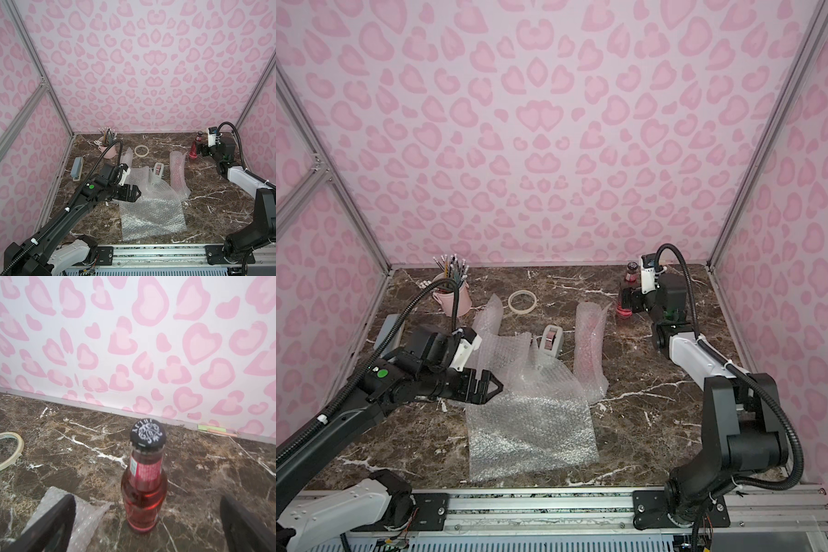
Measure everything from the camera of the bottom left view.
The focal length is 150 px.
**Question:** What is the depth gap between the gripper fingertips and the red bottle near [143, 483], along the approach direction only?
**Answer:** 3.7 cm

